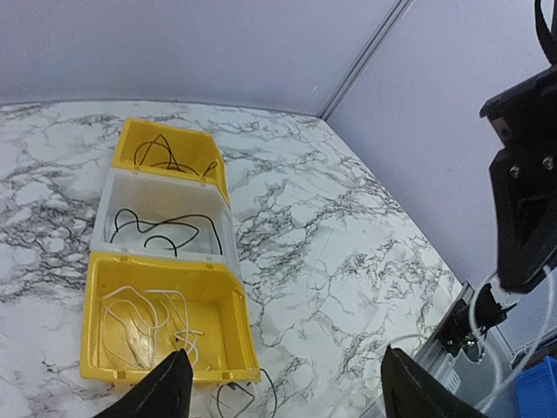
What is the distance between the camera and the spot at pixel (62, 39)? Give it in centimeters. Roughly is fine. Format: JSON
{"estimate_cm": 37}
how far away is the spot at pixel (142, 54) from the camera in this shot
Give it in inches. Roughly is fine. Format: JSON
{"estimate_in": 20}
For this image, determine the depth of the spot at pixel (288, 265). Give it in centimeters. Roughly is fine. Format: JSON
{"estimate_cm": 45}
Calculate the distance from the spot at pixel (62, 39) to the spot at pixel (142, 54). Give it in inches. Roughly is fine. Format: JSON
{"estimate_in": 7}
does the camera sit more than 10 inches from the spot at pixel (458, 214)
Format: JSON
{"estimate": true}
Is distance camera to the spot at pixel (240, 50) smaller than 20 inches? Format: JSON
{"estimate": false}
